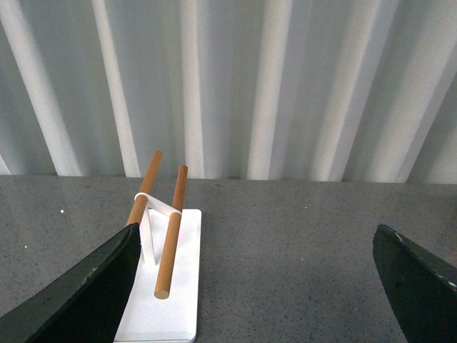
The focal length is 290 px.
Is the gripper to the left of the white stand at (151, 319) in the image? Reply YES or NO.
NO
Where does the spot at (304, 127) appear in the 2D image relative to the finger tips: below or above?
above
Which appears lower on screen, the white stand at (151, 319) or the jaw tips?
the white stand at (151, 319)
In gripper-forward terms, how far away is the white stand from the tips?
14.6 cm
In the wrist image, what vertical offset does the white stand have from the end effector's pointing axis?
down 27.4 cm
